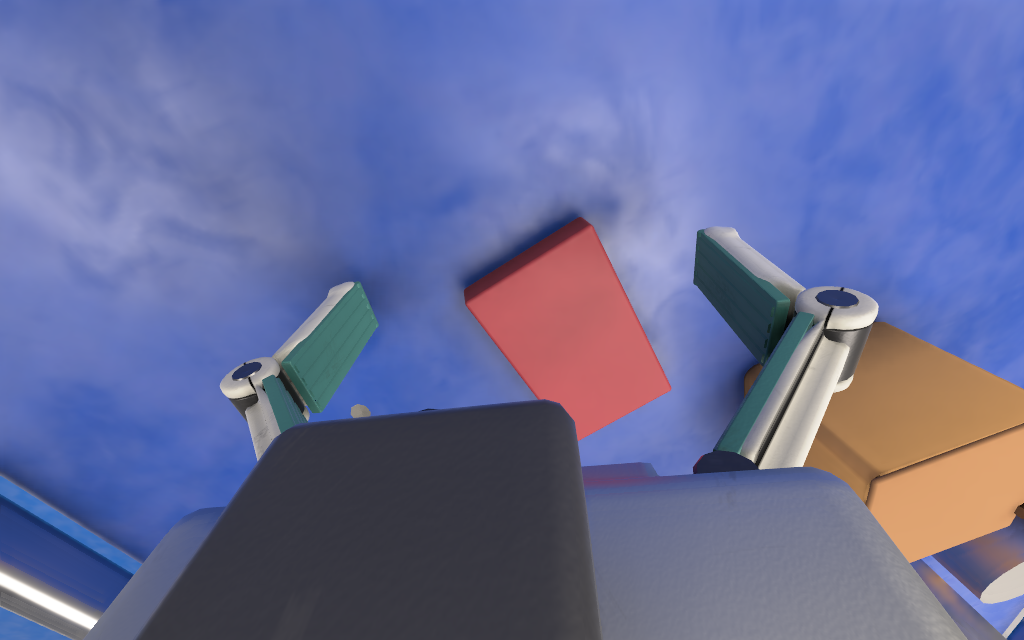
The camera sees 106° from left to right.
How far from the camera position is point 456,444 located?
34 millimetres

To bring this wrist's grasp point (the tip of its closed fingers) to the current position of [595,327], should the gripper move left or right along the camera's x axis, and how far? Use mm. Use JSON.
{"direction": "right", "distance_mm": 39}

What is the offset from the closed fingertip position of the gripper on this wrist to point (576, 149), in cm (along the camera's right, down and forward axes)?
(2.4, -6.0, 0.4)

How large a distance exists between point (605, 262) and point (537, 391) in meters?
0.080

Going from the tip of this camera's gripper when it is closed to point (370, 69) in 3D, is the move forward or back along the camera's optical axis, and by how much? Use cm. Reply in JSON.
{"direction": "back", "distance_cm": 2.2}

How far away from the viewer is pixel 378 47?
0.482 ft

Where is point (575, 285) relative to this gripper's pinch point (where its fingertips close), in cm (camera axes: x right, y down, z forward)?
(2.6, 0.1, 1.6)

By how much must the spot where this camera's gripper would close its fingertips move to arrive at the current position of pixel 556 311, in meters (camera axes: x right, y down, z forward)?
(0.017, 0.013, 0.022)

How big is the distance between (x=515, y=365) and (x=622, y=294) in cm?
6.6

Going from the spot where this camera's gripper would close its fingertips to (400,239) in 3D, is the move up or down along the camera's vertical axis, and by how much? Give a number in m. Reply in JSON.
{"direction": "up", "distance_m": 0.020}

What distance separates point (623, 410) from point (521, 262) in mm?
115

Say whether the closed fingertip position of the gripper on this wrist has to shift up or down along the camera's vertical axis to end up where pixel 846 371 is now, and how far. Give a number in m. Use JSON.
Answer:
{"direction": "down", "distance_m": 0.031}

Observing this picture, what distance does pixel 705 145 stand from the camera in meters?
0.184

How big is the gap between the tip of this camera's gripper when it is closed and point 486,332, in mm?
37

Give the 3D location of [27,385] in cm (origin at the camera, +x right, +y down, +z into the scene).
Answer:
(-23.4, 3.2, 18.7)

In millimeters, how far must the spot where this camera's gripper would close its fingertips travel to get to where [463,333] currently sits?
57

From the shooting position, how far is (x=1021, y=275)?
25.9 cm

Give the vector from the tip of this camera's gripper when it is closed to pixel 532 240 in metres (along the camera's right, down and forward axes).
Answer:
(0.005, -0.022, 0.021)

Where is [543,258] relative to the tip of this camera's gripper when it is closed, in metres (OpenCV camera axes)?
(0.010, -0.011, 0.007)

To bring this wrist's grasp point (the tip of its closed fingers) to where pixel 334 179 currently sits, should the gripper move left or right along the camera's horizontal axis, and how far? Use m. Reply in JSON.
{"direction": "left", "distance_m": 0.081}
